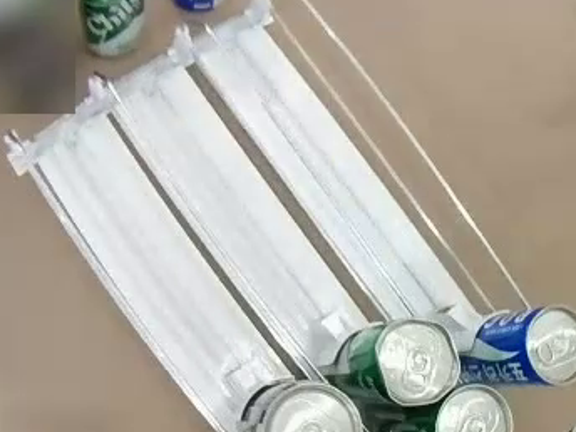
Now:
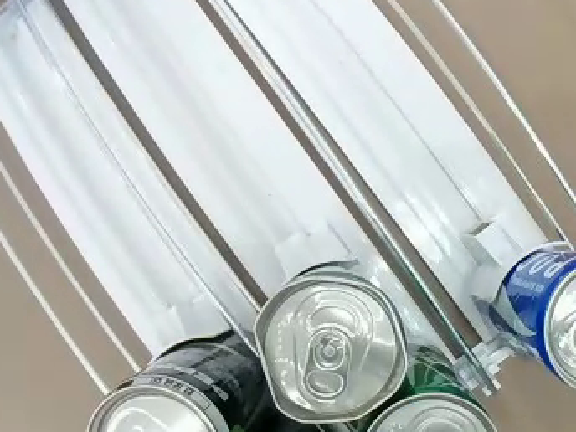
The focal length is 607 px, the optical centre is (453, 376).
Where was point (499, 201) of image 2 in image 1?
[450, 293]
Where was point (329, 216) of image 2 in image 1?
[340, 305]
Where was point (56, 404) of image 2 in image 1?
out of view
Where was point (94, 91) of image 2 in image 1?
[157, 201]
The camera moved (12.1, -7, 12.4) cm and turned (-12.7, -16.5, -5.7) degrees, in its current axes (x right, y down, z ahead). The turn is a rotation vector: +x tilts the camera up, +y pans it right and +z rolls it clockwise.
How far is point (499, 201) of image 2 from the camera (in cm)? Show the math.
Match in image 1: (450, 293)
Lens distortion: small
With the camera's turn undone = (450, 293) rotated by (12.7, 16.5, 5.7) degrees = (652, 151)
Parallax in x = 652 - 499 = 153 px
Pixels from centre = 652 - 453 = 199 px
Depth = (focal length * move right - pixels from centre * move ahead) / parallax = (607 * 12.1 - 199 * 12.4) / 153 = (7344.7 - 2467.6) / 153 = 4877.1 / 153 = 31.9 cm
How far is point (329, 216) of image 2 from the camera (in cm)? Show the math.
Match in image 1: (340, 305)
Lens distortion: too large to triangulate
Estimated depth ≈ 31.3 cm
